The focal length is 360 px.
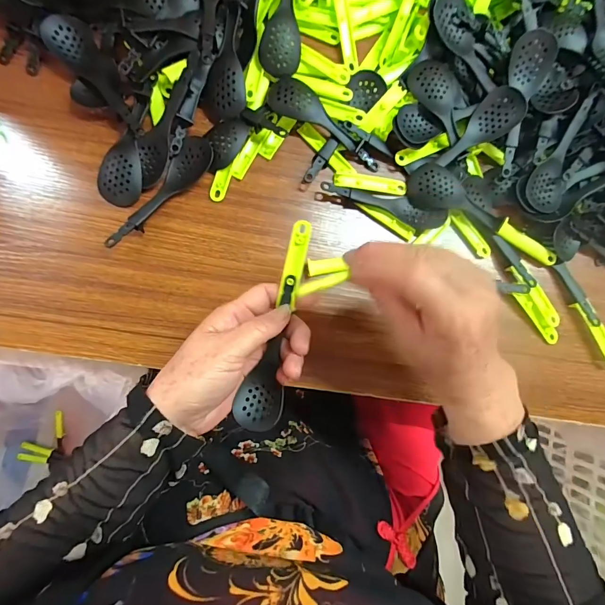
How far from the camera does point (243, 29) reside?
35.0 centimetres

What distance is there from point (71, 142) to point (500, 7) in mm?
469

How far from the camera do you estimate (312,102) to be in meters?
0.34

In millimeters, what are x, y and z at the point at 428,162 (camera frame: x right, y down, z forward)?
(131, -146, 370)

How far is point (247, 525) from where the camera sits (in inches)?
11.66

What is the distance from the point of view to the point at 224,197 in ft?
1.14

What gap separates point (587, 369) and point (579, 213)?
0.543 feet

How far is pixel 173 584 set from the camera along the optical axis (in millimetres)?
198

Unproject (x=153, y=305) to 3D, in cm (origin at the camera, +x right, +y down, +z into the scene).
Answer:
(-13.8, 0.2, 33.1)

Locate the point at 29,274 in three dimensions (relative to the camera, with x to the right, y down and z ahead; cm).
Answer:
(-24.6, -2.5, 32.1)

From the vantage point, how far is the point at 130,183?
12.89 inches

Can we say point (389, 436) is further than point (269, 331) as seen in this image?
Yes

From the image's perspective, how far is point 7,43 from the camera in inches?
12.99

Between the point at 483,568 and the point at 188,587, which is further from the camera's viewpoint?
the point at 483,568

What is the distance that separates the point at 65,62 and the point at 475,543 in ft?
1.84

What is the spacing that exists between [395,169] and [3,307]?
1.303ft

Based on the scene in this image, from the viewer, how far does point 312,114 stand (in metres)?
0.35

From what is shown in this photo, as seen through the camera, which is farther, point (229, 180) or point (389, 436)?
point (389, 436)

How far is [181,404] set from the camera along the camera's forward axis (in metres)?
0.24

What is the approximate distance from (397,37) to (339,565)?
1.609ft

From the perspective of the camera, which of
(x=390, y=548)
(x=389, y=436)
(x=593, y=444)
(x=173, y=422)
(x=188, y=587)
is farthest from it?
(x=593, y=444)

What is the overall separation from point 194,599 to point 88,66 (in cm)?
43.2

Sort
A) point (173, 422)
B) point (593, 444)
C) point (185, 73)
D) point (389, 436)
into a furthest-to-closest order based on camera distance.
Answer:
point (593, 444) > point (389, 436) > point (185, 73) > point (173, 422)
